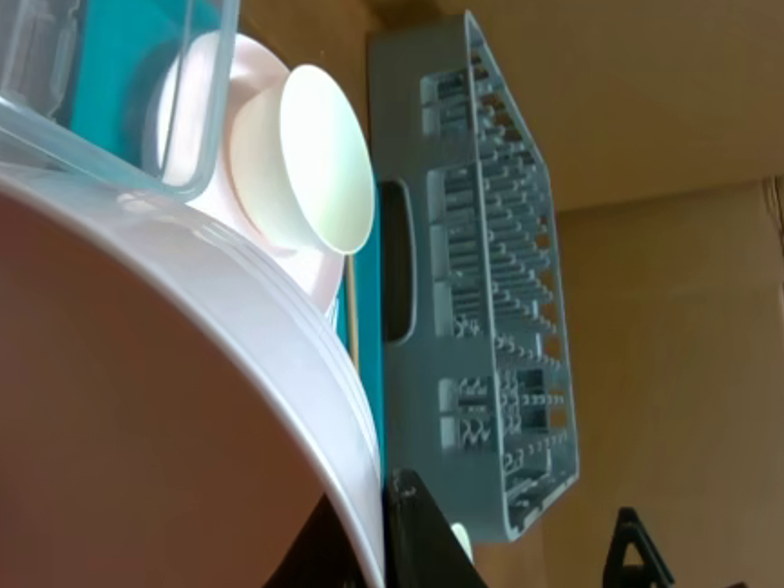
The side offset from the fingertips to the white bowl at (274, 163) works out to 2.3 in left.
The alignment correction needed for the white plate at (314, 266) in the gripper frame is 1.7 in left and 3.6 in down.
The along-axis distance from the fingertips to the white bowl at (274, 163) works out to 9.9 in.
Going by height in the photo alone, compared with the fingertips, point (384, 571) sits lower.
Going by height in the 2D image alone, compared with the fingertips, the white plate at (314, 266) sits higher.
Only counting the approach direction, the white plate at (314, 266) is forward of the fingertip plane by 11.5 in.
